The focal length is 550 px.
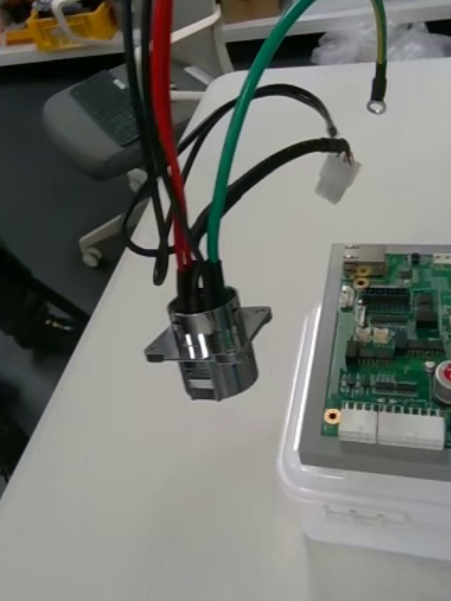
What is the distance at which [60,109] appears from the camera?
159.0 cm

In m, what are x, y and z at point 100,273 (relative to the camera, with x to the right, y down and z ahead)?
(-0.391, -0.083, 1.742)

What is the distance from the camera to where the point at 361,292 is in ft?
1.109

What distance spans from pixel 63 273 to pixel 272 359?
1.400 m

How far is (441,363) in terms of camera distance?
273mm

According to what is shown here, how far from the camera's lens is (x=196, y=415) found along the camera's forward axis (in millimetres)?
475

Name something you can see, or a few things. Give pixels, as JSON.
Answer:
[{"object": "socket", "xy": [209, 347]}]

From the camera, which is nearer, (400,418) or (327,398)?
(400,418)

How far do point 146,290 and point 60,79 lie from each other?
2.681 metres

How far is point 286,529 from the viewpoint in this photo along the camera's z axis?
15.33 inches

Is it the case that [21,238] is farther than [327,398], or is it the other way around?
[21,238]

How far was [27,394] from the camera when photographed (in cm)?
148.6

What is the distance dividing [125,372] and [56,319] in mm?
1098

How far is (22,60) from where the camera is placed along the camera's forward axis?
279.2 centimetres

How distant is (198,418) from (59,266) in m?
1.448

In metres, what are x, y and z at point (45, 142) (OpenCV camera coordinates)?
(-0.780, -0.683, 2.423)

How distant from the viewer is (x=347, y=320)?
32.7 cm

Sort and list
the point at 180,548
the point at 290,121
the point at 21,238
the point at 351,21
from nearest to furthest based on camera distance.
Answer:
the point at 180,548 < the point at 290,121 < the point at 21,238 < the point at 351,21
